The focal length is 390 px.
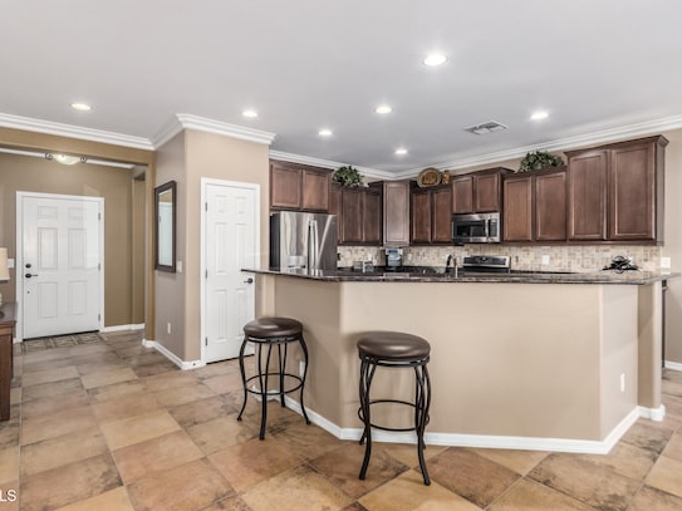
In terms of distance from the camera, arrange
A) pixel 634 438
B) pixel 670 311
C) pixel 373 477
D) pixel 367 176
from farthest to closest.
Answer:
pixel 367 176
pixel 670 311
pixel 634 438
pixel 373 477

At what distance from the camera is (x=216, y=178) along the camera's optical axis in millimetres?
4395

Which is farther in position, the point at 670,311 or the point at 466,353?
the point at 670,311

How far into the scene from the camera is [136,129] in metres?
4.49

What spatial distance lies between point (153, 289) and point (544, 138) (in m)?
5.37

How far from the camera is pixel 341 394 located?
270cm

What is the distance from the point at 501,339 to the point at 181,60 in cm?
302

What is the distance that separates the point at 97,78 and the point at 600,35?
3750 millimetres

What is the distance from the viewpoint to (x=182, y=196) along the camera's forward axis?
4261mm

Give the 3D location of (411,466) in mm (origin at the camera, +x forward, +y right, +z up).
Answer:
(2349, 414, -1249)

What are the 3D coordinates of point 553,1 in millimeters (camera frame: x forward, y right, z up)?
(2253, 1204, 1443)

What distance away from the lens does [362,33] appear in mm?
2556

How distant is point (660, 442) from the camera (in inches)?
106

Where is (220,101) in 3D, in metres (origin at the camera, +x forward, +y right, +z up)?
(3.68, -1.15, 1.47)

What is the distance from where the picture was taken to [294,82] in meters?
3.30

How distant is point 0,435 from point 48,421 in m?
0.29

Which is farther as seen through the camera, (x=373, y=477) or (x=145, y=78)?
(x=145, y=78)

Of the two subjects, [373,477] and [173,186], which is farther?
[173,186]

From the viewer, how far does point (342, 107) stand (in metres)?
3.91

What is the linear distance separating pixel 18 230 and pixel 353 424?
532cm

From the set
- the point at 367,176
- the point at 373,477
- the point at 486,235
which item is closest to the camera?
the point at 373,477

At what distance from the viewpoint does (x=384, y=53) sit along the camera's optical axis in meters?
2.82

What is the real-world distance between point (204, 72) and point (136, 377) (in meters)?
3.00
